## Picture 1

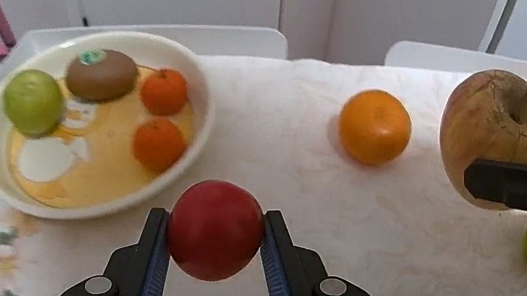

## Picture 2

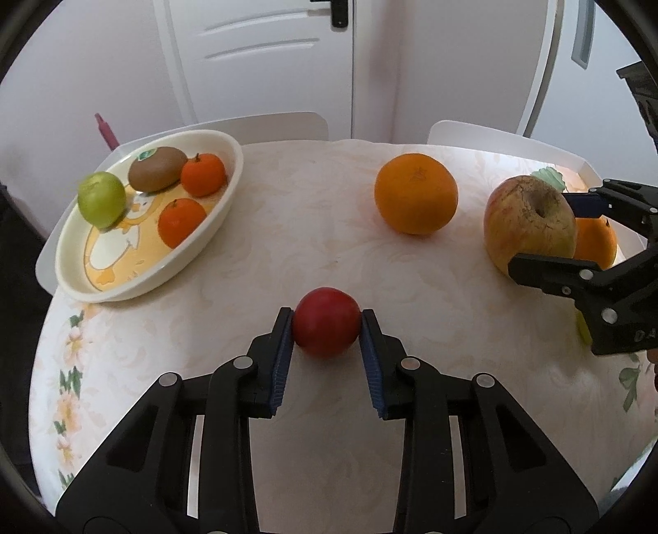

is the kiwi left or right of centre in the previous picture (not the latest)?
Left
